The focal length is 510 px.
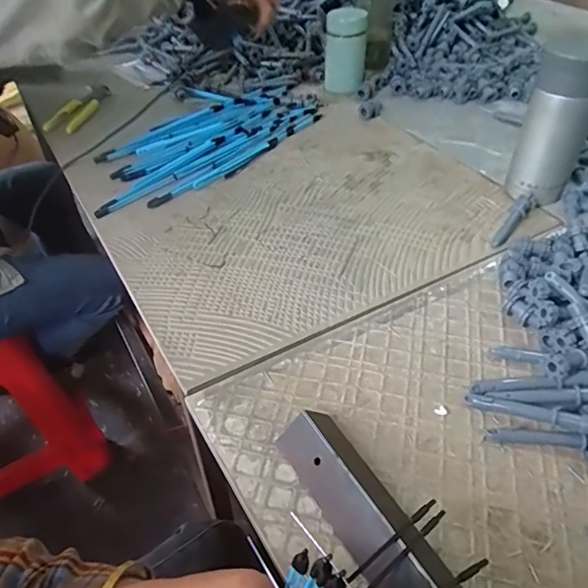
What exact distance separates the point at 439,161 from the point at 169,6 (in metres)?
0.39

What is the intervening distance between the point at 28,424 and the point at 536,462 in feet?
4.08

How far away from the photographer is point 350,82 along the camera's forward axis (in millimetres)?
855

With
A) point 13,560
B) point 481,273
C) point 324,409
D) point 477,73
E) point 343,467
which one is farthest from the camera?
point 477,73

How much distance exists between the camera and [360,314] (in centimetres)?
49.8

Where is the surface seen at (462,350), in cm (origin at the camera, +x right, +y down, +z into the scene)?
(15.2, 5.1, 46.5)

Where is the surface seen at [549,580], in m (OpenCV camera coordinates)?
(0.160, 0.180, 0.320)

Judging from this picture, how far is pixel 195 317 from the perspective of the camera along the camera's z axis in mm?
491

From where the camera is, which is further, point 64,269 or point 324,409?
point 64,269

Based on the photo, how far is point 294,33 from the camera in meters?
0.94

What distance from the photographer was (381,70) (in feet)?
2.89

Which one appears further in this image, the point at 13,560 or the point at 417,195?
the point at 417,195

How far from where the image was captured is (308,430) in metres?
0.38

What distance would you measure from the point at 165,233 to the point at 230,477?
312 mm

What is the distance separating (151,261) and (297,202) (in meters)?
0.20

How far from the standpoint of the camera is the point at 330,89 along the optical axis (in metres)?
0.86

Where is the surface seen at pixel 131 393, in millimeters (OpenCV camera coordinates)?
(-429, 263, 1311)

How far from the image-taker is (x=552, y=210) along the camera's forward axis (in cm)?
61.5

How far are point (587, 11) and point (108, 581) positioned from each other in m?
1.32

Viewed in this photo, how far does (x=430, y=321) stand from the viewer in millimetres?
490

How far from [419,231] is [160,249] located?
0.29 meters

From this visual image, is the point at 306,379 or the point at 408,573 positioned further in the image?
the point at 306,379

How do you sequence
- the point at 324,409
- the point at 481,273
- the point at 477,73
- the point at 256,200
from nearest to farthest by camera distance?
the point at 324,409
the point at 481,273
the point at 256,200
the point at 477,73
